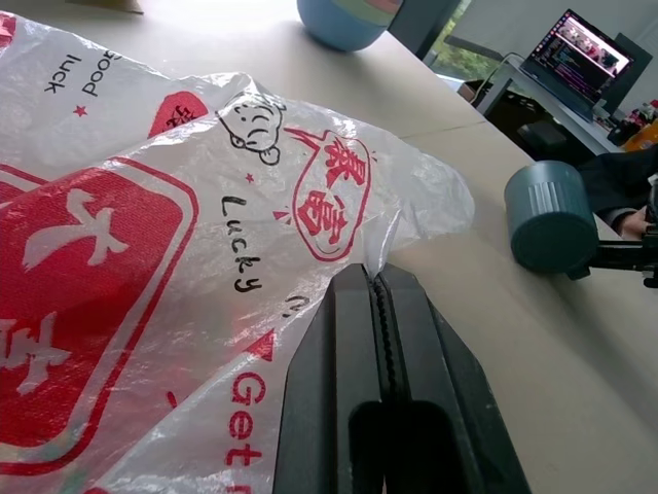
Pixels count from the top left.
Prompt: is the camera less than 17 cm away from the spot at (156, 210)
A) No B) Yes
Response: B

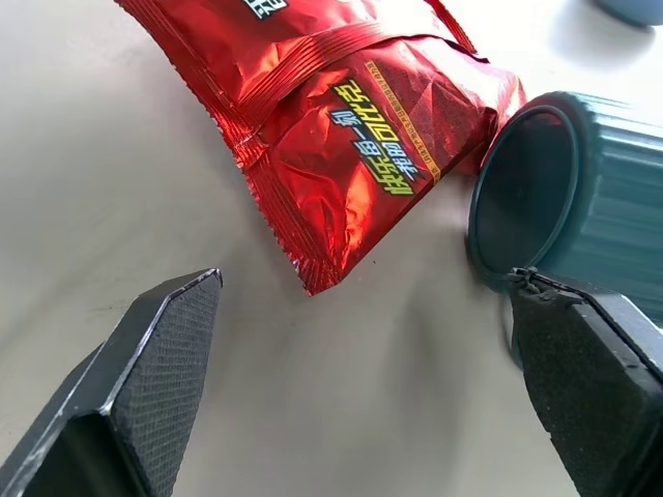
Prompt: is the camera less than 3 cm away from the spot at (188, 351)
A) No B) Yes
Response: A

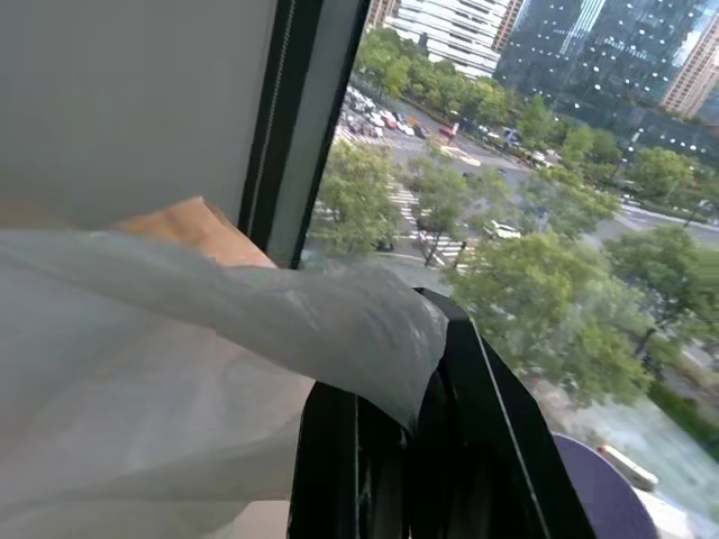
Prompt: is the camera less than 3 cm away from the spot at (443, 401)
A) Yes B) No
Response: B

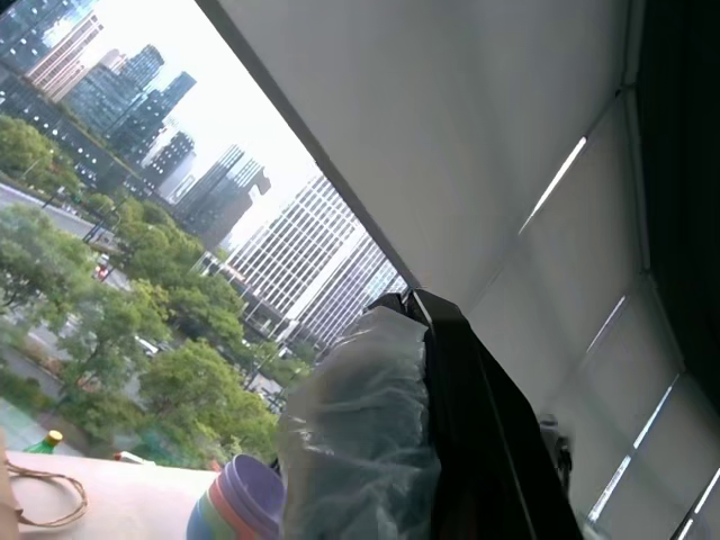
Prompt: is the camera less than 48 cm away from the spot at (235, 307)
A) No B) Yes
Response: A

